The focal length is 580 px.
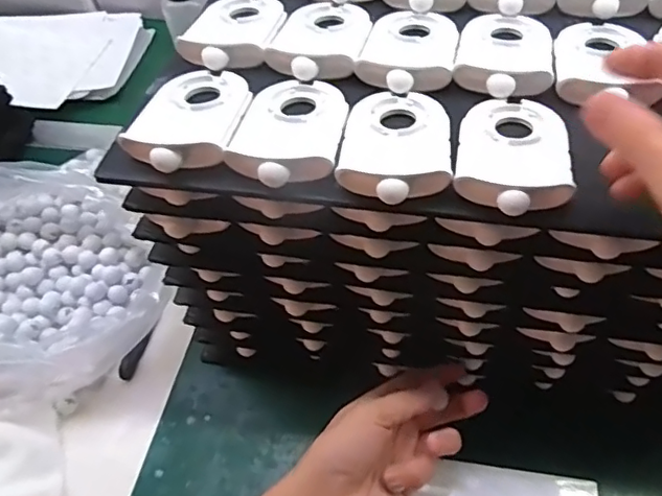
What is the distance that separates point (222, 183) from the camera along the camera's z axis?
1.075 feet

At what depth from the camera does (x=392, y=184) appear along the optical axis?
285mm

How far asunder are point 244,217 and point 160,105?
82 mm

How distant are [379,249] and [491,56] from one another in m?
0.14

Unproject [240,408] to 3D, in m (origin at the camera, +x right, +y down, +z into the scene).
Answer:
(-0.074, 0.134, 0.502)

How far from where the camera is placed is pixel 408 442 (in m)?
0.40

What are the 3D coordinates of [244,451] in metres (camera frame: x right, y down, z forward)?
(-0.067, 0.160, 0.474)

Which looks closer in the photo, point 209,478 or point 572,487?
point 572,487

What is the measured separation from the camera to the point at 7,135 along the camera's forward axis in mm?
702

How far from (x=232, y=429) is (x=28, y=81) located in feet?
1.71

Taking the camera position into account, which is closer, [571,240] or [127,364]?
[571,240]

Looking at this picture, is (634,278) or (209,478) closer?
(634,278)

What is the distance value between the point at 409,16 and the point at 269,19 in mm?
96

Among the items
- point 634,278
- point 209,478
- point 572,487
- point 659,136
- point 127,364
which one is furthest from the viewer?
point 127,364

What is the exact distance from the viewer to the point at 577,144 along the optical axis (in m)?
0.30

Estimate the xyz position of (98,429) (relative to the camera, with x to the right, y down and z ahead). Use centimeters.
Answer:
(-17.9, 14.2, 48.0)

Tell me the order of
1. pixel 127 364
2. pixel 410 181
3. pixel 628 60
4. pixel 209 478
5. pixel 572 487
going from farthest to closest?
pixel 127 364
pixel 209 478
pixel 572 487
pixel 410 181
pixel 628 60

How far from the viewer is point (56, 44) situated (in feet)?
2.63

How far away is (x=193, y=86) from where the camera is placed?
364mm

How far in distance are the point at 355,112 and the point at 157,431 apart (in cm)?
29.7

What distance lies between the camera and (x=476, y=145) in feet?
1.00

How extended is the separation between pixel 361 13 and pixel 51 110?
46.7cm

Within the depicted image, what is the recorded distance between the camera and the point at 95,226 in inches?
22.56
